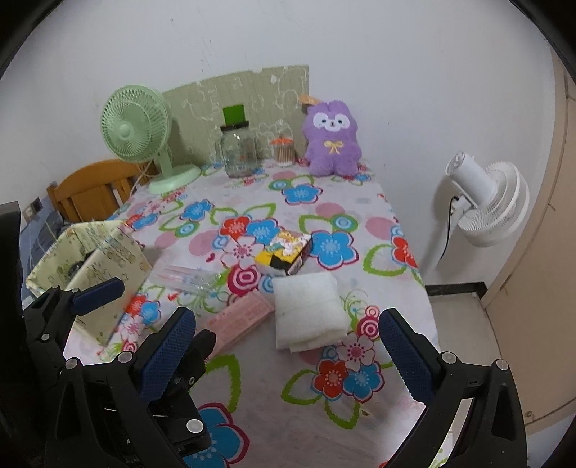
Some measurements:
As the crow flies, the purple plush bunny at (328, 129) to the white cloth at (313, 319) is 17.4 inches.
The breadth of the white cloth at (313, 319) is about 2.7 inches.
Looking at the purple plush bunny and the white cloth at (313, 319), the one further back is the purple plush bunny.
